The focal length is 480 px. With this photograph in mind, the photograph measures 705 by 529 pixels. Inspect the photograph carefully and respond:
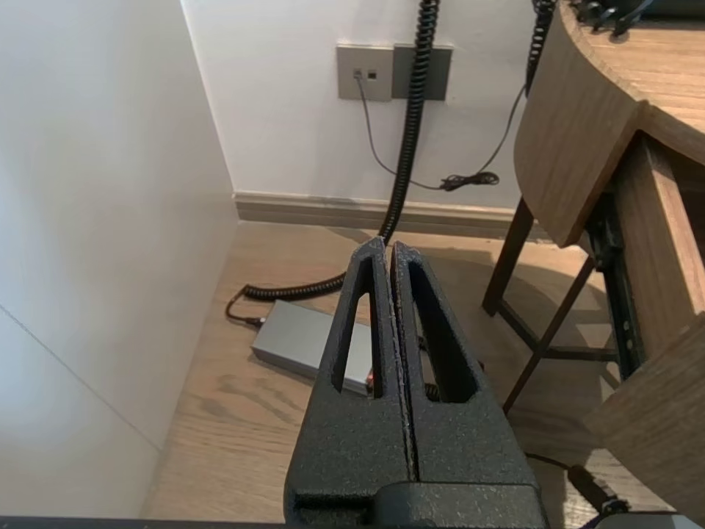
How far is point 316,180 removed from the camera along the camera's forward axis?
3.094ft

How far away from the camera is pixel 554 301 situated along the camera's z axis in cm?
90.2

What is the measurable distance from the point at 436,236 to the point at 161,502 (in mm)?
702

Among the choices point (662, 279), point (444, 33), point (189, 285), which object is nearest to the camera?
point (662, 279)

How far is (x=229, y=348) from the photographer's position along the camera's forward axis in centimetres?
85.9

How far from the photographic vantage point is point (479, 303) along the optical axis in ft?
2.987

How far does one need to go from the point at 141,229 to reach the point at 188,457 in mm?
371

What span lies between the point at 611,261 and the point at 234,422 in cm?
63.0

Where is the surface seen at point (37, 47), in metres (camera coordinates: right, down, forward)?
(-0.291, -0.200, 0.432)

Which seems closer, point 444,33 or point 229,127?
point 444,33

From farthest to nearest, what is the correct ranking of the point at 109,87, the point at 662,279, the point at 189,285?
the point at 189,285 → the point at 109,87 → the point at 662,279

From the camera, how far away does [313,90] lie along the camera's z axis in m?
0.781

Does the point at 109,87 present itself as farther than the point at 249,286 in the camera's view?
No

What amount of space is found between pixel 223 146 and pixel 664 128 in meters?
0.748

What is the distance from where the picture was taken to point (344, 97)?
0.778 m

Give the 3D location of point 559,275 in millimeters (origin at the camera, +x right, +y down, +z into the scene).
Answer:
(413, 21, 942)

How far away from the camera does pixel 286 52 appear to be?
73.3 cm

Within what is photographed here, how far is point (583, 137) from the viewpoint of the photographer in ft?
1.206

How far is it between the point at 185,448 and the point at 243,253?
39.8 centimetres

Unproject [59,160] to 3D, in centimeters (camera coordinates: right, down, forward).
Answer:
(-29.6, -10.5, 47.5)

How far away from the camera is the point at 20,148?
1.398 ft

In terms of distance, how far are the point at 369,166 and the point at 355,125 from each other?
93mm
